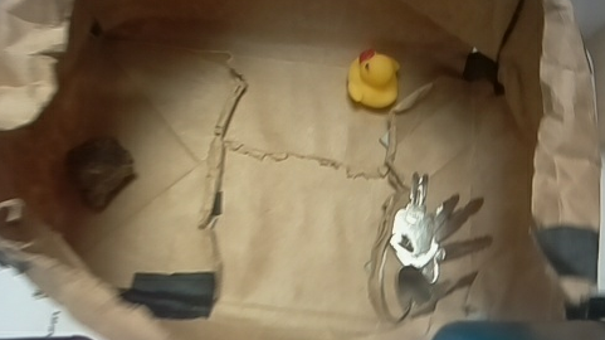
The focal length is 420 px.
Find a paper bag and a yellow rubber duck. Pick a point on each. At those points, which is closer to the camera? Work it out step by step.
Paper bag: at (204, 52), depth ≈ 26.0 cm
Yellow rubber duck: at (371, 72), depth ≈ 23.5 cm
Comparison: 23.5 < 26.0
Closer: yellow rubber duck
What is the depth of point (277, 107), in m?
0.26
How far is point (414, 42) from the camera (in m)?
0.25
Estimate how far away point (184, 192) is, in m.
0.25
